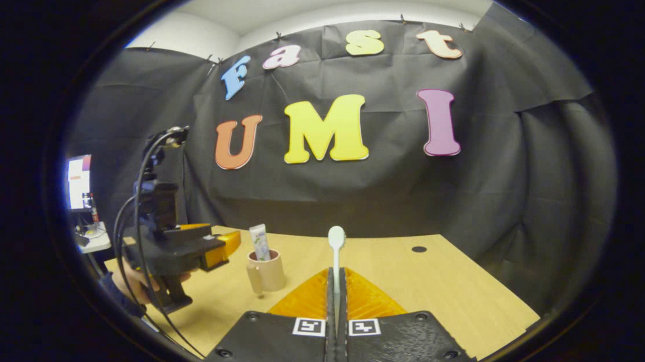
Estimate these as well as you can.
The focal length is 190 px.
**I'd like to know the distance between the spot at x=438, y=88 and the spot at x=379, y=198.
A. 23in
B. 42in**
A

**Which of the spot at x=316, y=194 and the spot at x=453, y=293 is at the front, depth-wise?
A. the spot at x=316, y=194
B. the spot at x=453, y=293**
B

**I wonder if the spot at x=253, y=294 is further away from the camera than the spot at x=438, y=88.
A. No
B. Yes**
A

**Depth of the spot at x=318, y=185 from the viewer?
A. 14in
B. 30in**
B

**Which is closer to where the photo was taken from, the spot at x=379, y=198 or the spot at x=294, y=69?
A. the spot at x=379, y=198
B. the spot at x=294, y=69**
A

